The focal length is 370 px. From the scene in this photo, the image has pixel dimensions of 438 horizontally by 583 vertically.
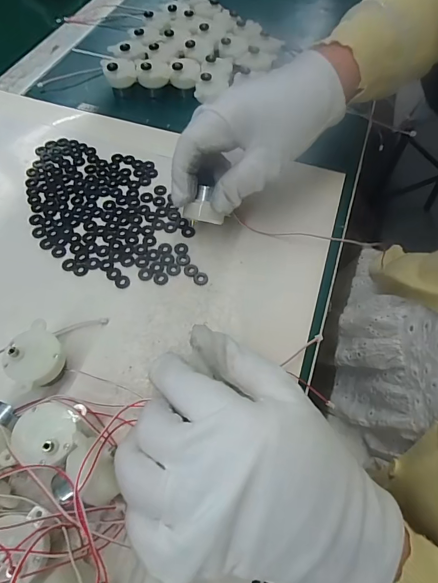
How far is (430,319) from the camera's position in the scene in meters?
0.262

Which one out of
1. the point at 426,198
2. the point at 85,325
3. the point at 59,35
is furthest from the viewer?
the point at 426,198

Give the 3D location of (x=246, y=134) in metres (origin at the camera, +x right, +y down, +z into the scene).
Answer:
(0.019, -0.108, 0.252)

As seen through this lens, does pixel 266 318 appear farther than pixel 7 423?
Yes

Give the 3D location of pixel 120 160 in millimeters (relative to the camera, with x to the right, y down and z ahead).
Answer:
(-89, -119, 334)

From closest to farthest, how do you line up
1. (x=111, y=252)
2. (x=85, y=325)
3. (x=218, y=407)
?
(x=218, y=407) < (x=85, y=325) < (x=111, y=252)

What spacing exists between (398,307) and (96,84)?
377 mm

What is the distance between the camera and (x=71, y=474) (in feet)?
0.606

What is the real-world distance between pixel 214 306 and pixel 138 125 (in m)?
0.213

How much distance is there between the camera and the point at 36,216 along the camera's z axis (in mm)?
299

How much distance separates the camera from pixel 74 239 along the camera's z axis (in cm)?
28.9

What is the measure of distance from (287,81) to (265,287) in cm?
14.9

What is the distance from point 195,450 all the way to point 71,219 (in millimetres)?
214

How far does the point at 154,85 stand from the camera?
1.201 ft

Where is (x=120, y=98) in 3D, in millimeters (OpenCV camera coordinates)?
(-102, -199, 380)

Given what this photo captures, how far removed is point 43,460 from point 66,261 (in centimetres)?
14.3

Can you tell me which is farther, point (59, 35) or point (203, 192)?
point (59, 35)

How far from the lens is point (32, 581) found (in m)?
0.160

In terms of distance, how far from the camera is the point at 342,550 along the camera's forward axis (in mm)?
162

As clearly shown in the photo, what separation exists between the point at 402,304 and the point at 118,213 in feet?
0.808

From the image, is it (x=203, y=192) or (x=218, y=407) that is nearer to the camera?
(x=218, y=407)

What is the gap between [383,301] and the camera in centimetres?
33.3

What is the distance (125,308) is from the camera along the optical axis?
26.1 centimetres
